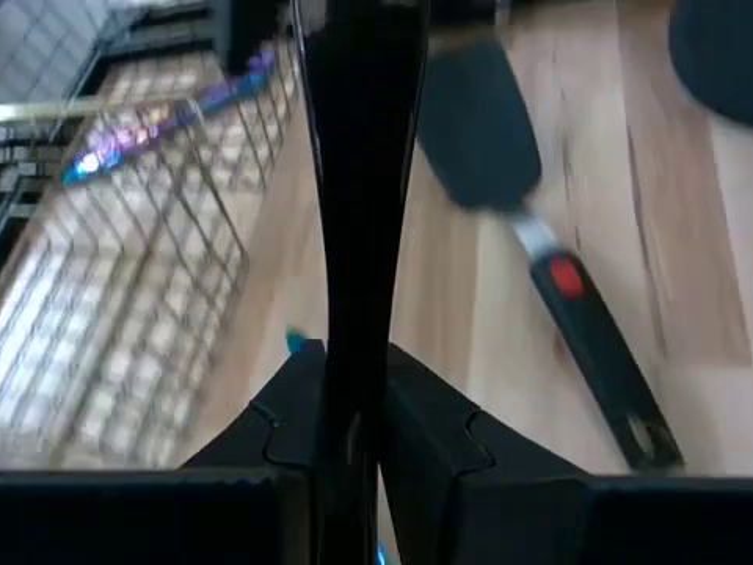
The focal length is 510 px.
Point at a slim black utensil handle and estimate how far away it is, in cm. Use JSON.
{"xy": [598, 346], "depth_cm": 25.4}
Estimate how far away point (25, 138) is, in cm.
50.5
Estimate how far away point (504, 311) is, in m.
0.304
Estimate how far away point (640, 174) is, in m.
0.319
